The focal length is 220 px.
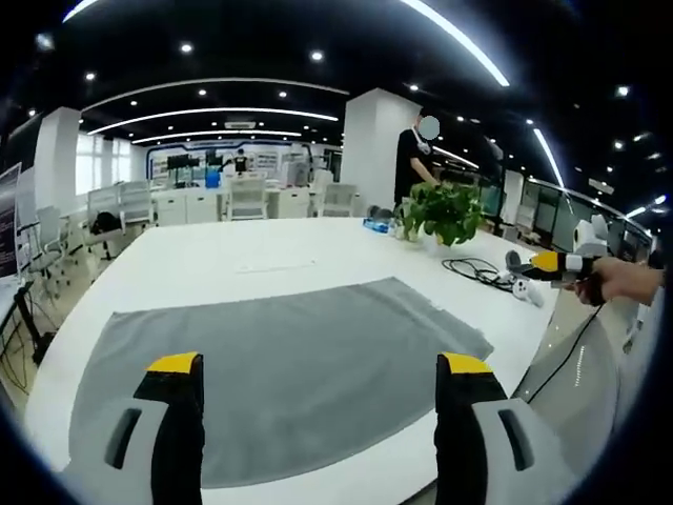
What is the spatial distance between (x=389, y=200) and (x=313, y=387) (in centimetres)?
351.8

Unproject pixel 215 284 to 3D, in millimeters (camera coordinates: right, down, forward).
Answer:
(-274, 68, 479)

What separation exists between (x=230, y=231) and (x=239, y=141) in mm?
5833

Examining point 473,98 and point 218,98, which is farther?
point 218,98

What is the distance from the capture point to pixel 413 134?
1620mm

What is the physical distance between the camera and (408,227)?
85.2 centimetres

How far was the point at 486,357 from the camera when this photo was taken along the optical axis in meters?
0.31

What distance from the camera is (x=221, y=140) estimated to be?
518.1 cm

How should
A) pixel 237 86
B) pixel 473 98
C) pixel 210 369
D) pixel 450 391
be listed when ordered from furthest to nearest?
1. pixel 237 86
2. pixel 473 98
3. pixel 210 369
4. pixel 450 391

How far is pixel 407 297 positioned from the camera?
513 millimetres

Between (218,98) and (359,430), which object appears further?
(218,98)

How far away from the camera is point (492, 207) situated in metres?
1.57

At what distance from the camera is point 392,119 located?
317.0 centimetres

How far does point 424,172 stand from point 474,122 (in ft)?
11.75

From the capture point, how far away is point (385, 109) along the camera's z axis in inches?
121.50

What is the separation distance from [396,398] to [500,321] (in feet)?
1.21

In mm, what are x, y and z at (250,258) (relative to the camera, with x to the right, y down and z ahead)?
(-240, 7, 647)

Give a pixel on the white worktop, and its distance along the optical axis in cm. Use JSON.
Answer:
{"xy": [263, 258], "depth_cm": 65.6}
